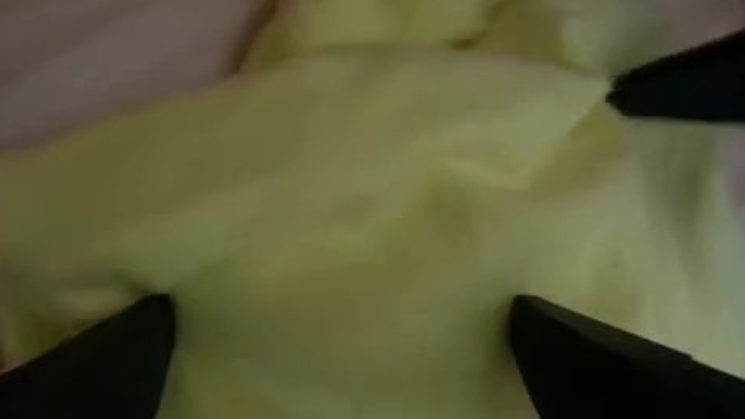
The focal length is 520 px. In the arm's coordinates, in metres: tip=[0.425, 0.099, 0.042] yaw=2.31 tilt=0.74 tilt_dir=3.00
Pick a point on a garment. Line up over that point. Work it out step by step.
Garment: pixel (407, 176)
Where the gripper would land: (347, 318)
Error right in the image ~ 0.016 m
Error up in the image ~ 0.032 m
Image right, in the arm's axes = (cos(yaw), sin(yaw)) = (cos(2.31), sin(2.31)) = (-0.674, 0.739)
Image up, in the arm's axes = (-sin(yaw), cos(yaw)) = (-0.739, -0.674)
Move = error right * image right + error up * image up = 0.016 * (-0.674, 0.739) + 0.032 * (-0.739, -0.674) = (-0.034, -0.010) m
Goal = tip + move = (0.425, 0.099) + (-0.034, -0.010) = (0.391, 0.089) m
Distance to move = sqrt((-0.034)**2 + (-0.010)**2) = 0.035 m
Lined up before the move (within 0.02 m)? 0.035 >= 0.02, so no
